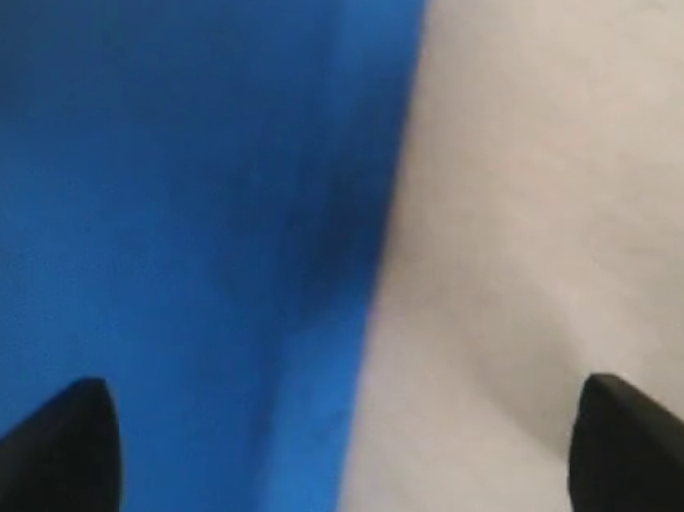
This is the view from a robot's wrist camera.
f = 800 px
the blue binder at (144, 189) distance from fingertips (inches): 3
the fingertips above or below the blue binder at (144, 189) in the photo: below
